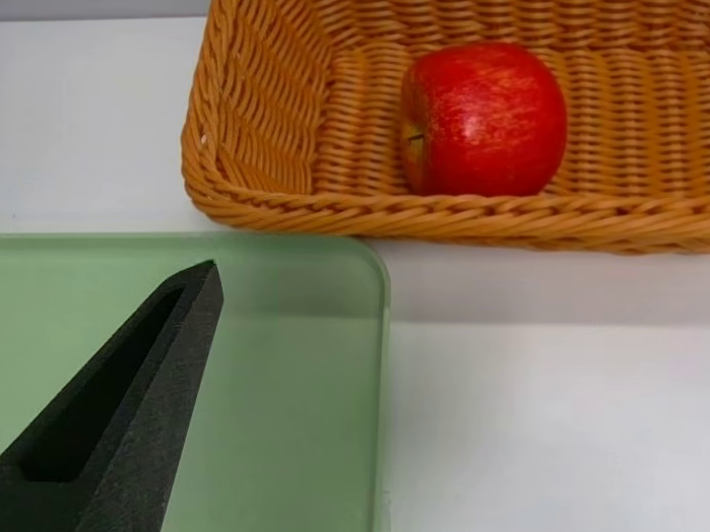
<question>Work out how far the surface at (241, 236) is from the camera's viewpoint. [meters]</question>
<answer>0.37 meters.</answer>
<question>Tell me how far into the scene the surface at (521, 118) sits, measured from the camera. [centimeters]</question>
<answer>28 centimeters.</answer>
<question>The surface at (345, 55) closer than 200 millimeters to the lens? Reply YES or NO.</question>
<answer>NO.</answer>
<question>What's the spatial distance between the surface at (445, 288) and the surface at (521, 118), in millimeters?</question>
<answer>101 millimeters.</answer>
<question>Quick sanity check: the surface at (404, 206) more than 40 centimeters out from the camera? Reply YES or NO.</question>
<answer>NO.</answer>
